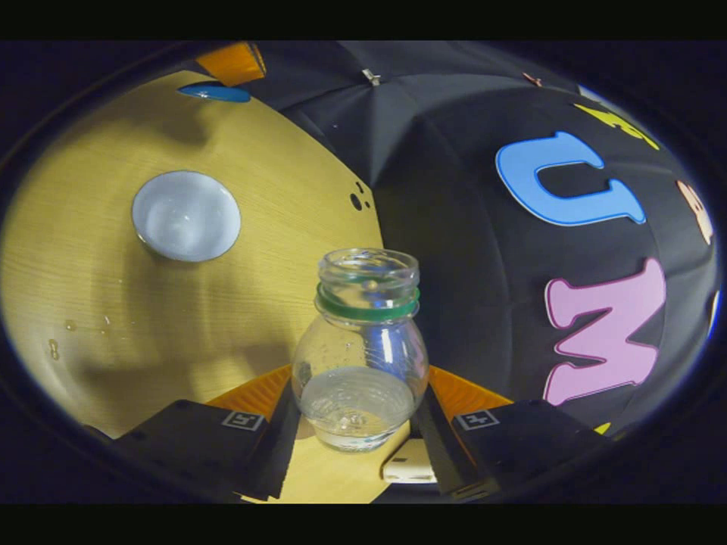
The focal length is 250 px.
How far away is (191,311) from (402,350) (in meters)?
0.175

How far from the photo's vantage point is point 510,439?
0.180 ft

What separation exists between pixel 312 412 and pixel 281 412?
0.016 meters

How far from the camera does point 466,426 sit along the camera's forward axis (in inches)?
2.71

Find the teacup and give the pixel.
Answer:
[186, 216]

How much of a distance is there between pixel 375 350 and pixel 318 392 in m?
0.034

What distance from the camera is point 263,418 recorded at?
7.3cm

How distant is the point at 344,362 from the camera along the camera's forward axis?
3.73 inches

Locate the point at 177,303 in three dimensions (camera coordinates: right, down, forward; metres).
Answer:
(-0.151, 0.025, 0.160)

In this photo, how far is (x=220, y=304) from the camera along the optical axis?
199 millimetres

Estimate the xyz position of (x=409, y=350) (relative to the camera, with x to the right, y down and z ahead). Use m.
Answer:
(0.020, 0.038, 0.102)

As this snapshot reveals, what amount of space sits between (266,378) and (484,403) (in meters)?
0.109

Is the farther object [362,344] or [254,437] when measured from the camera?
[362,344]

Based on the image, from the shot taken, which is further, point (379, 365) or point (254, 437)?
point (379, 365)

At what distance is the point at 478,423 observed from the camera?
0.069 meters

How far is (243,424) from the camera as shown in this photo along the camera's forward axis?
0.067 m

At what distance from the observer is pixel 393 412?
0.307 ft

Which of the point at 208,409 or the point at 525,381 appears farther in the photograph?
the point at 525,381
